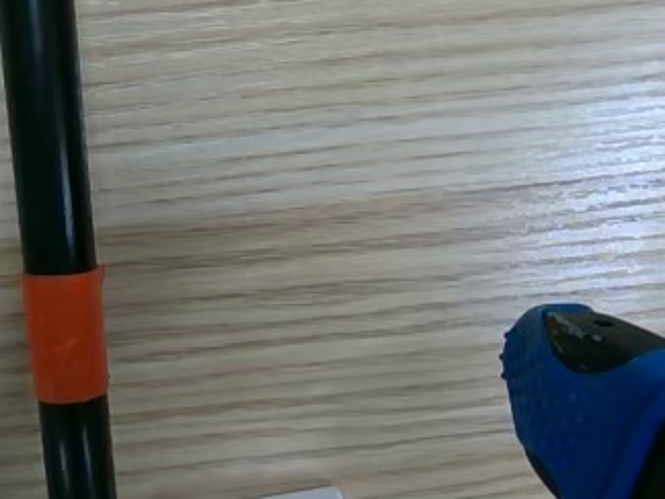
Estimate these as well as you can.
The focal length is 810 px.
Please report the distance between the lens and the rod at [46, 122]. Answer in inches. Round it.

5 inches.

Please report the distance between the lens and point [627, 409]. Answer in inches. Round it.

4 inches.

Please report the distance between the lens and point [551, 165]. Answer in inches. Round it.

7 inches.

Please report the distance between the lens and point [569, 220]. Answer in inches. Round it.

7 inches.

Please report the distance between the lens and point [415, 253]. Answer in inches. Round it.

7 inches.

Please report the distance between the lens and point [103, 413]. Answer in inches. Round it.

5 inches.

